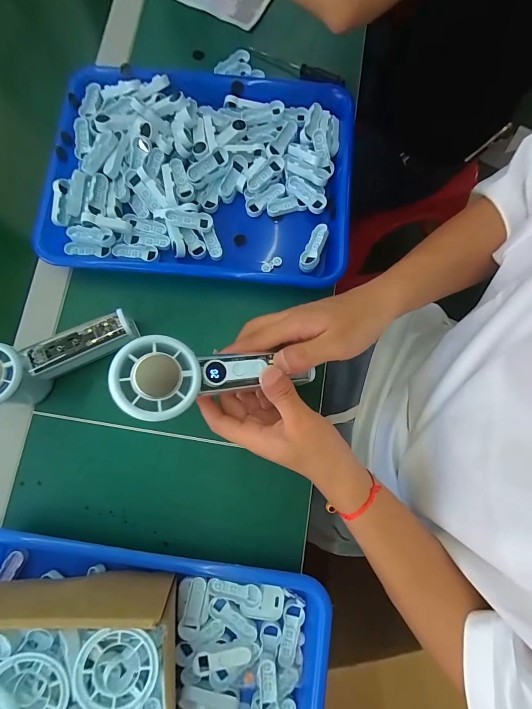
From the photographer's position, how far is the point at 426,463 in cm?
27.6

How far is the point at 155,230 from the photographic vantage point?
1.152 feet

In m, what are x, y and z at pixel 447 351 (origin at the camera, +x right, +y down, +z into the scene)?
(0.170, -0.003, 0.293)

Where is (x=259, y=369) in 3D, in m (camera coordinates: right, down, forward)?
(-0.005, 0.012, 0.245)

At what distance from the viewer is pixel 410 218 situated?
77.6cm

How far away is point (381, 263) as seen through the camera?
3.289 feet

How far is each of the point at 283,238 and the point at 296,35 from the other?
0.266 metres

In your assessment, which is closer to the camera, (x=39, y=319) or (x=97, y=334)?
(x=97, y=334)

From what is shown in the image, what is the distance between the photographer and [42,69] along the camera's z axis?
2.838 feet

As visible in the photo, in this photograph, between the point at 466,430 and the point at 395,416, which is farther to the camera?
the point at 395,416

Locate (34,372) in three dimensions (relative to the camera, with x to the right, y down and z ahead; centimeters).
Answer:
(-21.6, 1.7, 29.2)

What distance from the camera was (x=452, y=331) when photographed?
29.7cm

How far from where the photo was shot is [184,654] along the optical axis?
0.942 ft

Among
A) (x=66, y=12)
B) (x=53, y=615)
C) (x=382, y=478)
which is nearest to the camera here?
(x=53, y=615)

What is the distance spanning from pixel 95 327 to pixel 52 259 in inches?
3.71

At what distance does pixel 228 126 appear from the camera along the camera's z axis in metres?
0.366

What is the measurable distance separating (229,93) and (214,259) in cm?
19.8

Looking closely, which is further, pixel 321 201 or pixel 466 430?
pixel 321 201

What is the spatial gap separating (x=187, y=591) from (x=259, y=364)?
231 millimetres

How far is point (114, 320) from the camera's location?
1.015 feet

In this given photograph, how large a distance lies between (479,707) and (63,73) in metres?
1.476

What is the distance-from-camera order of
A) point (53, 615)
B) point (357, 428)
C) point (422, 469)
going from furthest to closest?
point (357, 428) → point (422, 469) → point (53, 615)

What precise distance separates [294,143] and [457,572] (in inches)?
17.66
